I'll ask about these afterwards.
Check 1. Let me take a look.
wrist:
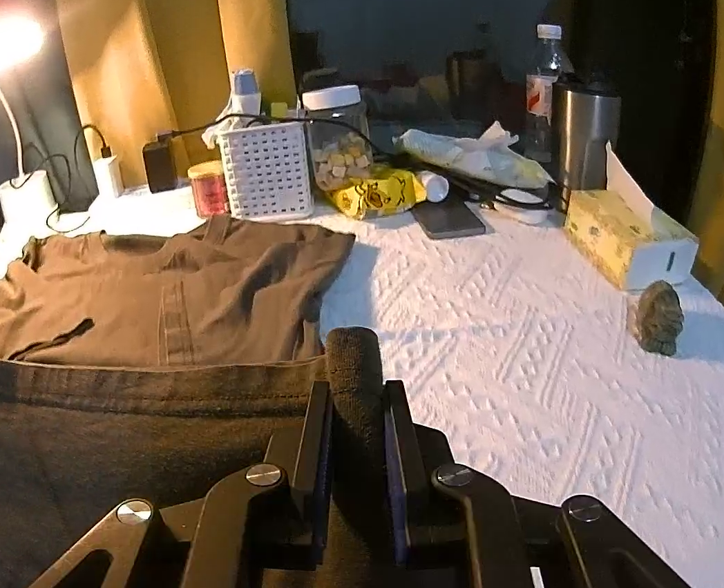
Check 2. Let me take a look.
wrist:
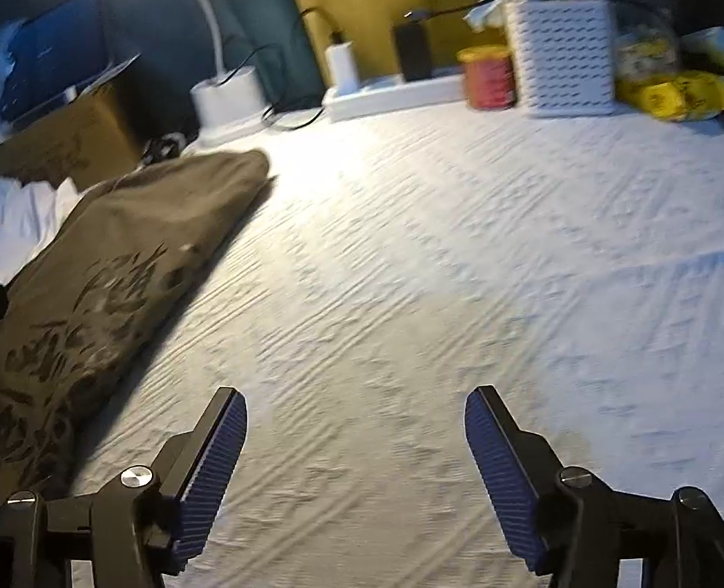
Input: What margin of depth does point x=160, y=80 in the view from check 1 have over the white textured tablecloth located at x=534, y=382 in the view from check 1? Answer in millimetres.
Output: Compared with the white textured tablecloth located at x=534, y=382 in the view from check 1, point x=160, y=80 in the view from check 1 is farther from the lens by 201 millimeters.
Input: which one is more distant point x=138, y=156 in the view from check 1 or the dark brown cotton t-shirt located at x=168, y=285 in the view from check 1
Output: Comparing point x=138, y=156 in the view from check 1 with the dark brown cotton t-shirt located at x=168, y=285 in the view from check 1, the object at greater depth is point x=138, y=156 in the view from check 1.
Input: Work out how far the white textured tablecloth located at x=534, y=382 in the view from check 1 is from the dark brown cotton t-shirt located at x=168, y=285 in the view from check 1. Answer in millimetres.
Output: The vector from the white textured tablecloth located at x=534, y=382 in the view from check 1 to the dark brown cotton t-shirt located at x=168, y=285 in the view from check 1 has a length of 315 millimeters.
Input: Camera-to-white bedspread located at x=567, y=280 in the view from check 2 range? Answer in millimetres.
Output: The z-distance from the camera to the white bedspread located at x=567, y=280 in the view from check 2 is 203 millimeters.
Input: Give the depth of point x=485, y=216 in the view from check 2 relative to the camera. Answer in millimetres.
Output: The depth at point x=485, y=216 in the view from check 2 is 260 millimeters.
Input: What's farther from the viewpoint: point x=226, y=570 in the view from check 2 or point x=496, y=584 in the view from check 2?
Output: Comparing point x=226, y=570 in the view from check 2 with point x=496, y=584 in the view from check 2, the object at greater depth is point x=226, y=570 in the view from check 2.
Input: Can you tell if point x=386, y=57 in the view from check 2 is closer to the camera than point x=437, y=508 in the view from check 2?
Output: Nope
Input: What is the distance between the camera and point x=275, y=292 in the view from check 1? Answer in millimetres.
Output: The distance between the lens and point x=275, y=292 in the view from check 1 is 326 millimeters.
